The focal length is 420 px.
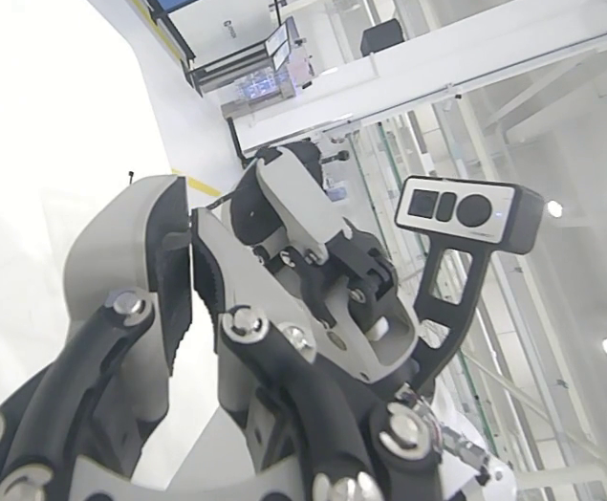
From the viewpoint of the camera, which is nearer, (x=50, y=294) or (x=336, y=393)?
(x=336, y=393)

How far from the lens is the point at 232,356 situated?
89 mm

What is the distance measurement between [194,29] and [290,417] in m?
3.139

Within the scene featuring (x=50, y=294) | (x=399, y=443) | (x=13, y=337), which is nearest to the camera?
(x=399, y=443)

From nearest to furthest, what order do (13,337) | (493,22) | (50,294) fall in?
(13,337) < (50,294) < (493,22)

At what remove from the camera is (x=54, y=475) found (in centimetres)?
5.9

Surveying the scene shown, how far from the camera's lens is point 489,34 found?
3.137 meters

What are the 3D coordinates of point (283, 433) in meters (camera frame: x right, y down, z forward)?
(-0.005, 0.031, 0.083)

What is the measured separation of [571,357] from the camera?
4.966m

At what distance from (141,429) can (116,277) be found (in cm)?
3.3

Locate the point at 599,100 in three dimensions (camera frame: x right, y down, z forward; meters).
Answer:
(2.051, -1.153, 3.755)

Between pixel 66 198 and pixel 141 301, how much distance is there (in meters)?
0.320

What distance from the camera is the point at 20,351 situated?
25.5 centimetres

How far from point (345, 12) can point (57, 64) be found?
4.496 m

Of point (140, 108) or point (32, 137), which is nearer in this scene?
point (32, 137)

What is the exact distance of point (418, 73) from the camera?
326.5 cm

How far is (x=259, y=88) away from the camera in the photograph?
342.9 cm

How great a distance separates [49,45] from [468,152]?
480.3 cm

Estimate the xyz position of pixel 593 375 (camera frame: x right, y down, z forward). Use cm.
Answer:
(232.4, 98.1, 479.7)

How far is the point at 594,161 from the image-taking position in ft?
13.079

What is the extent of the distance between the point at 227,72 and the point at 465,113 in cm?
243.4

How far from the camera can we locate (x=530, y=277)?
15.970 ft

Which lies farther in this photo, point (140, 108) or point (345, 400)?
point (140, 108)
